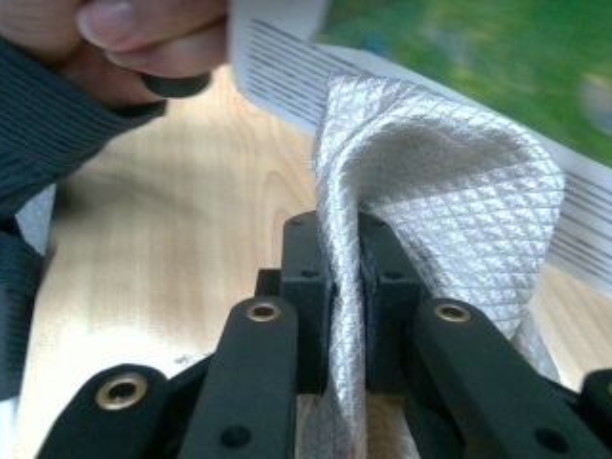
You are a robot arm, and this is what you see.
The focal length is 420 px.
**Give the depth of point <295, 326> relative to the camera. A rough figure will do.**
approx. 7 centimetres

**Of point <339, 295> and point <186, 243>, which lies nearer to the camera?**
point <339, 295>

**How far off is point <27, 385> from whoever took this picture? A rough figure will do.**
approx. 17 centimetres

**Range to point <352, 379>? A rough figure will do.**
approx. 8 centimetres

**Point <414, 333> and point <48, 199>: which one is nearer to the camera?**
point <414, 333>

